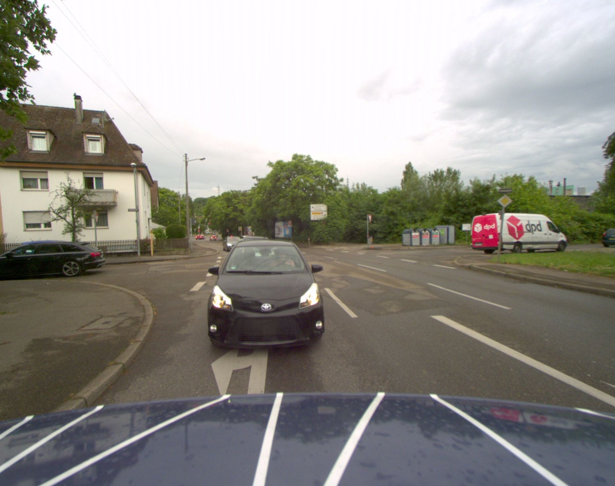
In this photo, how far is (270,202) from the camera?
130 ft

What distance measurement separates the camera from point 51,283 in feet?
35.0

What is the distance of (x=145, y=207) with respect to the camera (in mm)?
24521

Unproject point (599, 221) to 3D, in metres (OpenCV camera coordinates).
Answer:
(32.05, -2.39, 36.39)

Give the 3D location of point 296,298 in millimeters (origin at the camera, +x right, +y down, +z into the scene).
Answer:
(-166, 758, 4074)

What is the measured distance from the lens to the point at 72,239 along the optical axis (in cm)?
1876

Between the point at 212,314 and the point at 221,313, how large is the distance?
0.13m

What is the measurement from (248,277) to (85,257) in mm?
10050

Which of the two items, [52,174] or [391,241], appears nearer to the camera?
[52,174]

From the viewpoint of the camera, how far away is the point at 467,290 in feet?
30.4

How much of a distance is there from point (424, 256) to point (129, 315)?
62.9 feet

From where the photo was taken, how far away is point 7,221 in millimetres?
19093

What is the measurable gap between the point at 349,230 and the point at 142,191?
98.8 ft

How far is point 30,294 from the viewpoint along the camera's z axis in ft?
25.9

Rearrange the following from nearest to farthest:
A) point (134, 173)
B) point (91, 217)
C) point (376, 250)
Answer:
point (91, 217) < point (134, 173) < point (376, 250)

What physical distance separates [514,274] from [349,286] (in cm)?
614

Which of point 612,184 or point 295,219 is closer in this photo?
point 612,184

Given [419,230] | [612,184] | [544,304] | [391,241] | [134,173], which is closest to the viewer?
[544,304]

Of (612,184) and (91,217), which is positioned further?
(91,217)

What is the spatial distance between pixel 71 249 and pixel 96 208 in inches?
467

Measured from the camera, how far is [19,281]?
11152mm

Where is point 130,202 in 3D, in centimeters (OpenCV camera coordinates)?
(-1390, -318, 2232)

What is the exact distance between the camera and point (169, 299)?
8034 mm
